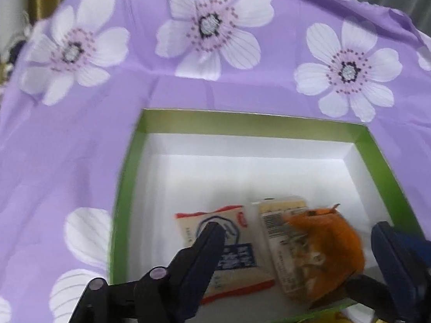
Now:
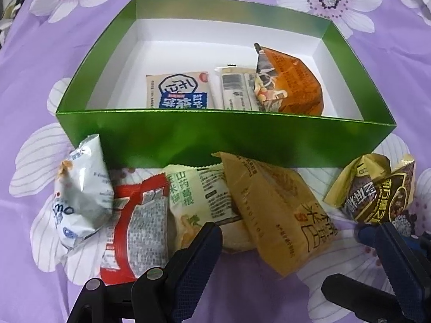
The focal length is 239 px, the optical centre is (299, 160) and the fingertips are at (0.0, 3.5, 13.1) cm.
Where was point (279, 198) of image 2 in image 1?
out of view
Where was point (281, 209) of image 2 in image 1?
out of view
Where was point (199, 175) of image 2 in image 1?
out of view
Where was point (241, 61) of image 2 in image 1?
[278, 191]
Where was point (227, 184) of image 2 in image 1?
out of view
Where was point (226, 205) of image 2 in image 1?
out of view
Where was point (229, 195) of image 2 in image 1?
out of view
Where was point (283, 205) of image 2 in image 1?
out of view
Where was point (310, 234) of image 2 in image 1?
out of view
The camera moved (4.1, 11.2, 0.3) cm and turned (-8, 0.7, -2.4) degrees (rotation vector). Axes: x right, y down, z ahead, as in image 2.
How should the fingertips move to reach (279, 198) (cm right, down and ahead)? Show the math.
In image 1: out of view, so can't triangulate
Depth by eye ≈ 14.0 cm
Right of the camera = (x - centre x) · depth / focal length = (279 - 299) · 14.0 / 239 = -1.2 cm
Down from the camera = (y - centre y) · depth / focal length = (198 - 160) · 14.0 / 239 = 2.2 cm
From the fingertips = (right, down, depth) - fingertips = (-1.2, 2.2, 14.0) - (0.0, 3.5, 13.1) = (-1.2, -1.3, 0.9) cm
Between the fingers? maybe
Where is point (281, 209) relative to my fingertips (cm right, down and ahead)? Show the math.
In image 1: out of view, so can't triangulate
Depth by eye ≈ 13.7 cm
Right of the camera = (x - centre x) · depth / focal length = (281 - 299) · 13.7 / 239 = -1.0 cm
Down from the camera = (y - centre y) · depth / focal length = (209 - 160) · 13.7 / 239 = 2.8 cm
From the fingertips = (right, down, depth) - fingertips = (-1.0, 2.8, 13.7) - (0.0, 3.5, 13.1) = (-1.0, -0.7, 0.6) cm
Between the fingers? maybe
